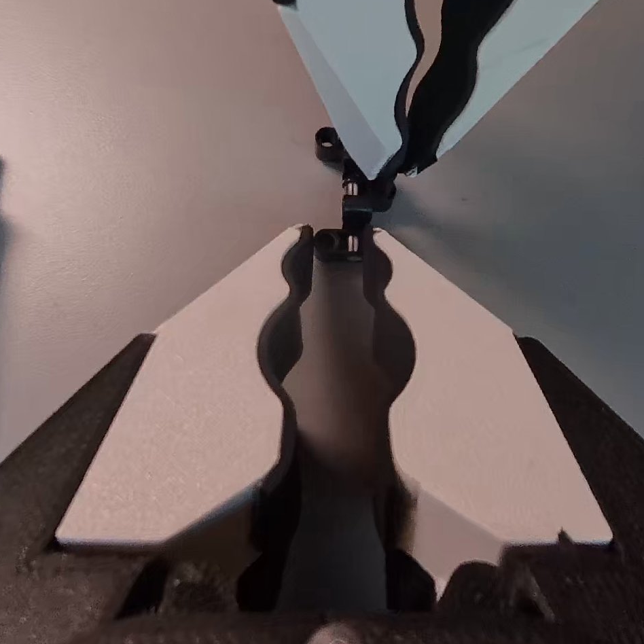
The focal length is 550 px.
Which object lies further away from the lens, the surface at [49, 31] or the small black connector assembly @ [346, 196]?
Answer: the surface at [49, 31]
Which object has the greater depth, the surface at [253, 312] or the surface at [181, 424]?
Answer: the surface at [253, 312]
Tell me how far it is between the surface at [313, 96] and the small black connector assembly @ [346, 196]. No need to be exact.
Answer: 43mm
From where the camera sits, does the surface at [313, 96] lie nearer than the surface at [278, 452]? (Y/N)
Answer: N
Depth estimate for the surface at [582, 495], please. No need to be exact.
Answer: 70mm
Give me the depth of the surface at [569, 198]. No need to be exact.
Answer: 161mm
How far does the surface at [278, 452] sit from the surface at [253, 312]? No need to be exact.
Answer: 33mm
Any idea how far the surface at [49, 31] is from the surface at [181, 424]? No need to be exact.
Answer: 167mm
